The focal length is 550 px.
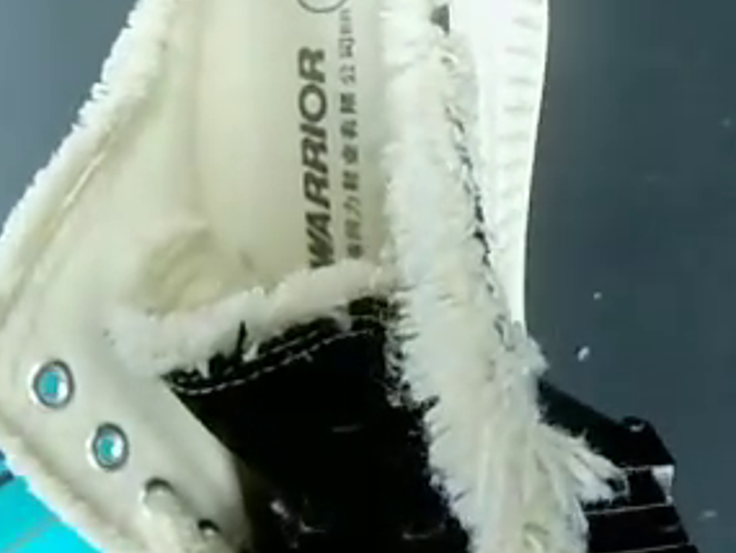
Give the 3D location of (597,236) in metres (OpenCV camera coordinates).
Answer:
(0.074, -0.012, 0.166)

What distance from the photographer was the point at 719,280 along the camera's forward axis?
0.493 ft

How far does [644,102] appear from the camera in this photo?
145mm

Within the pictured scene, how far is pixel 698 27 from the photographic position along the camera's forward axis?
0.13m

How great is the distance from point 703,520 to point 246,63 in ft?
0.75

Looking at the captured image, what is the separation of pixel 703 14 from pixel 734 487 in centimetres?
17.7

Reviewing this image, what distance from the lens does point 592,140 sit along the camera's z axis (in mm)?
157

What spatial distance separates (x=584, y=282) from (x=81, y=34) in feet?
0.99

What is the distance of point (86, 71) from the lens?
275 millimetres

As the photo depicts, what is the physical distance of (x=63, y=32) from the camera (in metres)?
0.28

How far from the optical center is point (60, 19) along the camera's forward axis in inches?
11.07

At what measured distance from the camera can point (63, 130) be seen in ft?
0.99

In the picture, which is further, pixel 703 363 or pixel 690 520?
pixel 690 520

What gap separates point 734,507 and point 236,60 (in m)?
0.23

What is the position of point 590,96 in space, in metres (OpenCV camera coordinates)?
(0.068, -0.055, 0.153)

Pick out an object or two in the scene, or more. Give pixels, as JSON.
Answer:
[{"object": "insole", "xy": [303, 99]}]
